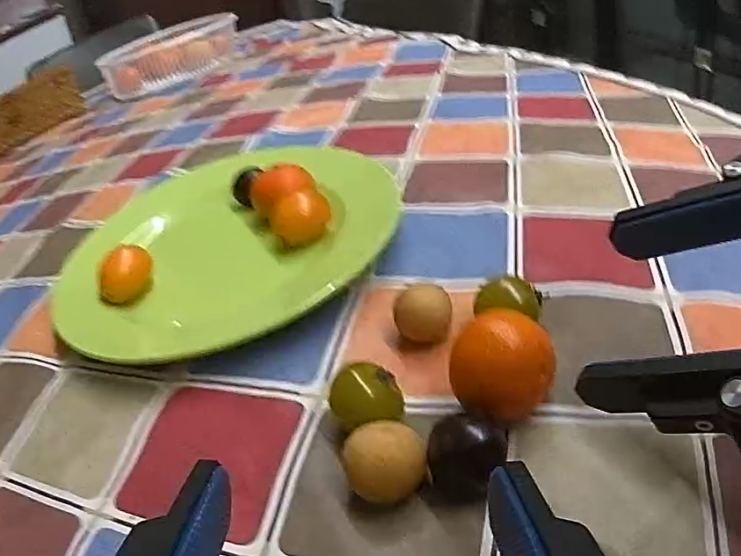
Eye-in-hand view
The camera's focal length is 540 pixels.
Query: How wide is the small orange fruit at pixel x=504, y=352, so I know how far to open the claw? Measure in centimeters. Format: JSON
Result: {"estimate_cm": 3.8}
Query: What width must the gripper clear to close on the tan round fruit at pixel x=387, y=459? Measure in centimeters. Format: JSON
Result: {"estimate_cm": 2.7}
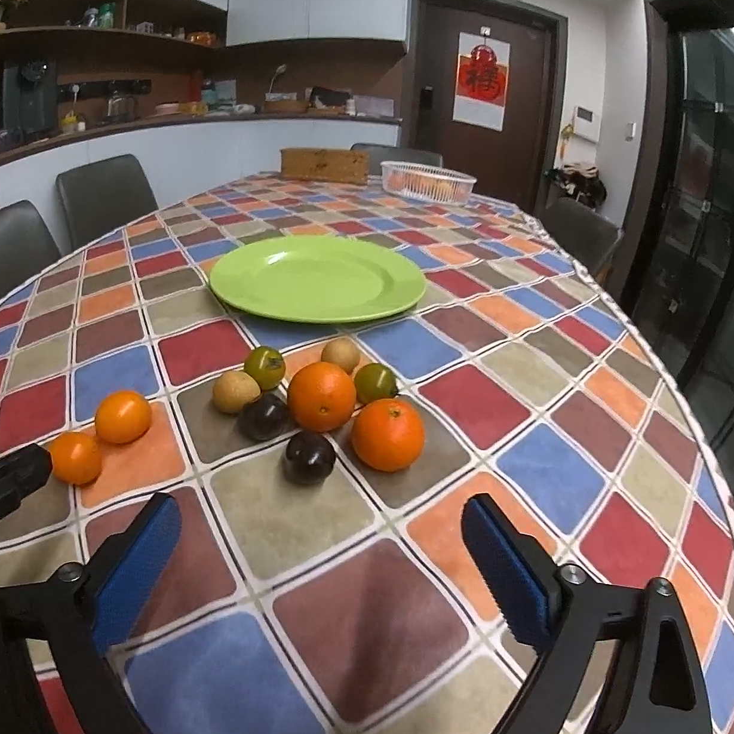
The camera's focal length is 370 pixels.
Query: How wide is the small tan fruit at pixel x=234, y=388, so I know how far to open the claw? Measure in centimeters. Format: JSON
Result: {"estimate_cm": 2.8}
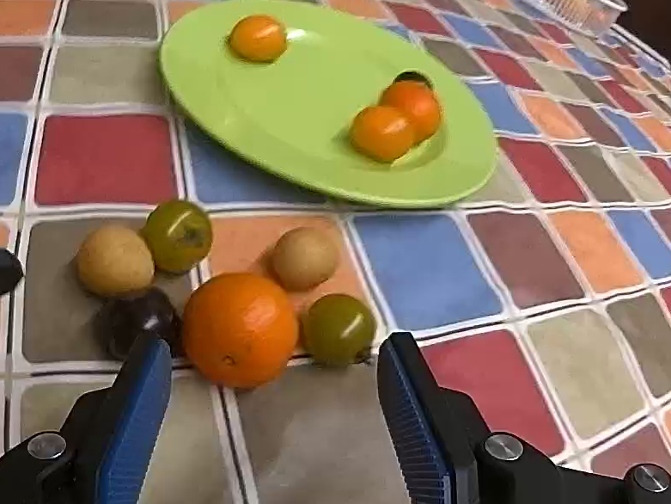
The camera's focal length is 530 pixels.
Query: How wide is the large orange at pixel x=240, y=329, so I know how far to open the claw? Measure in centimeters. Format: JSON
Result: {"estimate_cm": 3.8}
